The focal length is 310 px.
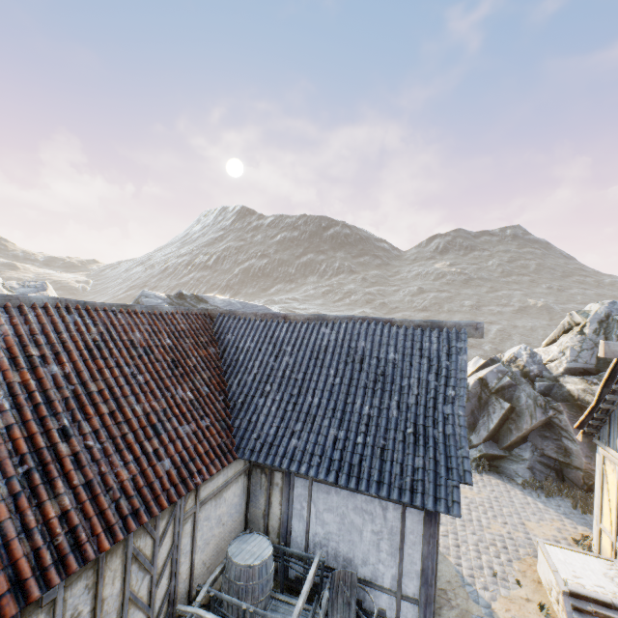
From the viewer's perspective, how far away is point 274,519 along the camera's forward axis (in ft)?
23.4

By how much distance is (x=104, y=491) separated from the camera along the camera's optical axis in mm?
4309

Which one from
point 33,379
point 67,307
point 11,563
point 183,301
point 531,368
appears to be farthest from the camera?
point 183,301

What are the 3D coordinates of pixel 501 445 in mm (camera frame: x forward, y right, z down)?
(13281, 8280, 5873)

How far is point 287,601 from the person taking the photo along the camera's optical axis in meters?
6.34

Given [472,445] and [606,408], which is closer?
[606,408]

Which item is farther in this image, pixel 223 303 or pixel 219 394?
pixel 223 303

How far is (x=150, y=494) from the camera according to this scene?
4.71 metres

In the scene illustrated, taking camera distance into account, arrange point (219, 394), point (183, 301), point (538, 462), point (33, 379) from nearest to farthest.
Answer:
point (33, 379) < point (219, 394) < point (538, 462) < point (183, 301)

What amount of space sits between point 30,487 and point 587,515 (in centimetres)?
1500

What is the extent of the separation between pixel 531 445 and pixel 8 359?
16.8m

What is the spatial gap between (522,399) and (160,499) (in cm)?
1455

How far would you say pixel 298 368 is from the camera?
7.66m

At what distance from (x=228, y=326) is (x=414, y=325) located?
17.3 ft

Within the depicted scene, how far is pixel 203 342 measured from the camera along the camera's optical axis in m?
8.49

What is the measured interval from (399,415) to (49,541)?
5578 millimetres

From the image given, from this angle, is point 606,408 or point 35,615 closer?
point 35,615

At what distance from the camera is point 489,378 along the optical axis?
1471cm

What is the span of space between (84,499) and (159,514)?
121 centimetres

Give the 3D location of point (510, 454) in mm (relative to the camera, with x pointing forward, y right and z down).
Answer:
(13078, 8521, 6151)

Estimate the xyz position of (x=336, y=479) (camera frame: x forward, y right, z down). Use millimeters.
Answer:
(5750, 512, 3171)

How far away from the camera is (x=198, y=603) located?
5.25 meters

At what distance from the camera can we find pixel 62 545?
3570 mm
